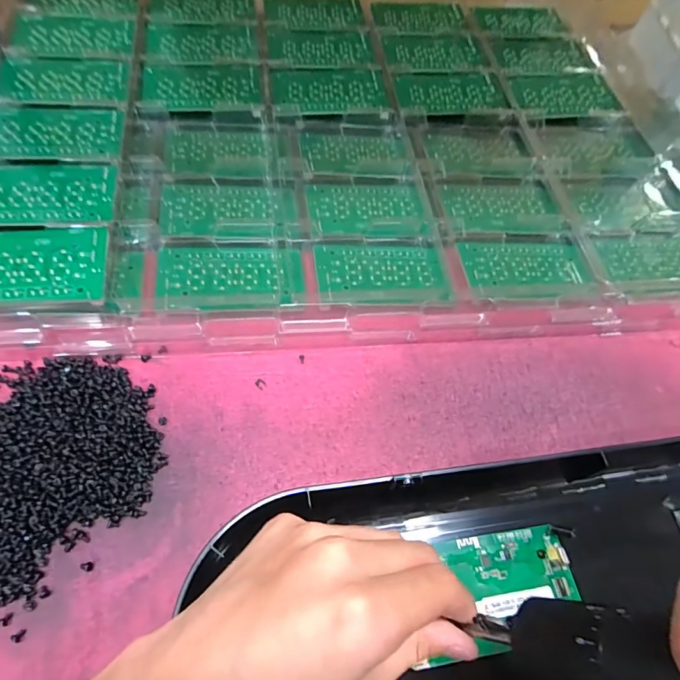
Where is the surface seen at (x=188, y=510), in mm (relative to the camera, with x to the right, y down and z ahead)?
(-91, 103, 255)

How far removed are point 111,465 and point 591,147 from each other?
51.3cm

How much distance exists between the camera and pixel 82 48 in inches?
17.40

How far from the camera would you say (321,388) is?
0.31 meters

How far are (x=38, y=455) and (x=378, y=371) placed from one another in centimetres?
22.0

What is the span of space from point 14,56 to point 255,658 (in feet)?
1.71

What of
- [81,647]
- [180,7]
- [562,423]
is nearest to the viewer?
[81,647]

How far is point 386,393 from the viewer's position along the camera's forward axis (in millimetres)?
315

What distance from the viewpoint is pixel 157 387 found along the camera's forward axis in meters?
0.29

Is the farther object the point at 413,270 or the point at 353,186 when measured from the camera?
the point at 353,186

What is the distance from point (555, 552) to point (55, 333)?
345 millimetres

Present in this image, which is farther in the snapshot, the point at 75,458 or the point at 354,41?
the point at 354,41

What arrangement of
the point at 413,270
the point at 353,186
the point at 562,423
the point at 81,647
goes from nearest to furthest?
the point at 81,647
the point at 562,423
the point at 413,270
the point at 353,186

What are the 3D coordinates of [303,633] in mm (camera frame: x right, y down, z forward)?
(-12, 101, 142)

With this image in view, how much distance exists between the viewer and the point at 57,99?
398 millimetres

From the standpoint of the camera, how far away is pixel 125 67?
43.6 cm

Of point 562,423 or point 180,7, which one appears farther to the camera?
point 180,7

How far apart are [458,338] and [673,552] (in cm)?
19.1

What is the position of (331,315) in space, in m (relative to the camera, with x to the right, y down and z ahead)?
(-0.007, -0.015, 0.336)

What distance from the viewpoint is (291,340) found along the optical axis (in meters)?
0.33

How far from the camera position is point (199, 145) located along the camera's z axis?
41.3cm

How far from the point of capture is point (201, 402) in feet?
0.96

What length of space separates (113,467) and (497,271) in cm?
31.1
